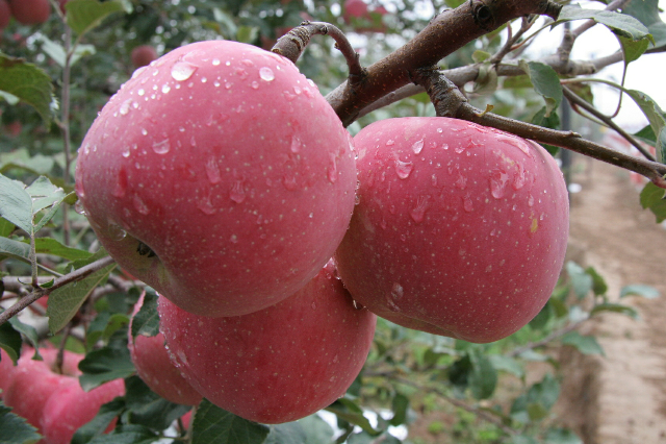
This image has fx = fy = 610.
How far does the apple @ column 218, row 178 sit from the green leaf @ column 607, row 20? Use millimeters. Leave out the unit. 149
How far does the point at column 364, row 168 sit from the apple stem @ column 319, row 28? Use millimeters. Leave out the unit. 51
How far does the point at column 316, row 120 sit from the point at column 352, row 101? Use millimeters. Leave out the unit. 53
Compute the depth of the apple stem @ column 319, row 28 in camera coordinates. Use millimeters. Leave out the unit. 215
Judge whether the apple @ column 218, row 178 lies more than 91 mm away from the camera. Yes or no? yes
Which of the two, the point at column 159, row 67 or the point at column 364, row 168, is further from the camera? point at column 364, row 168
How far into the scene is the green leaf @ column 607, row 20, counting from the camera? Use millimeters. Leave out the unit. 218
What's nearer the camera in this picture, the point at column 352, row 101 or the point at column 316, row 120? point at column 316, row 120
